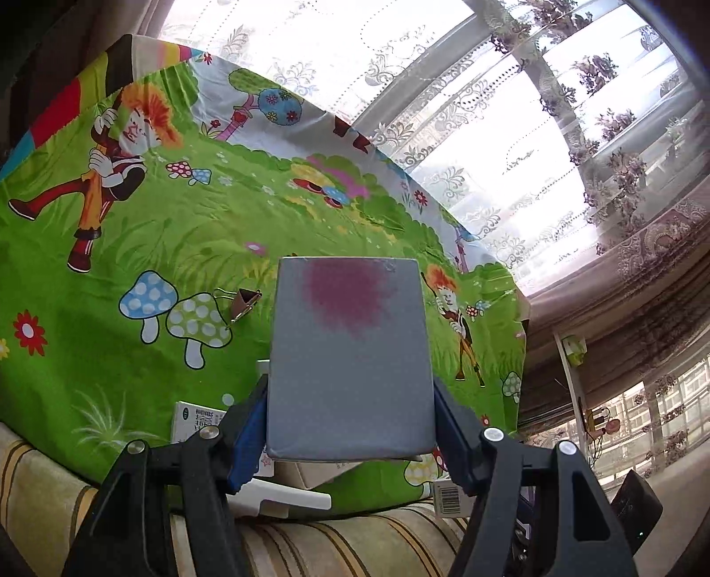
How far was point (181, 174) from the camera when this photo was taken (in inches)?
10.06

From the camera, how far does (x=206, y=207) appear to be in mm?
261

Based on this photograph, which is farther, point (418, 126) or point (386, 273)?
point (418, 126)

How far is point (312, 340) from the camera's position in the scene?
0.107 m

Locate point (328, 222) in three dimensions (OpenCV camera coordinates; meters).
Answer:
(-0.032, -0.125, 0.393)

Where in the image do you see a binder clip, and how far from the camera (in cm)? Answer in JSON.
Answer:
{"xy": [244, 302], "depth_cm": 21.0}

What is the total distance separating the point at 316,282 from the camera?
0.116m

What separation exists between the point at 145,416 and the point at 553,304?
1.207 meters

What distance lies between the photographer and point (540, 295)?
0.935 m

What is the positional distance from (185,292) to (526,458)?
252 millimetres

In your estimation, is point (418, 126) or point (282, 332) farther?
point (418, 126)

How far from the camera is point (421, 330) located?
0.369ft

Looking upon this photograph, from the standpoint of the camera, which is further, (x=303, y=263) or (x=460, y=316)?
(x=460, y=316)

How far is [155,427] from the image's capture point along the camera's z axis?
0.144 metres

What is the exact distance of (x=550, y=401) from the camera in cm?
130.6

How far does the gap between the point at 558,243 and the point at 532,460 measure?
1088 millimetres

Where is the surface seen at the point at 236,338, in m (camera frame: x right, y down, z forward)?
(-0.098, 0.027, 0.222)

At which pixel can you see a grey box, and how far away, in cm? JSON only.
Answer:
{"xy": [351, 369], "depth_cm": 10.4}

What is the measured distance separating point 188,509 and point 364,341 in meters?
0.086
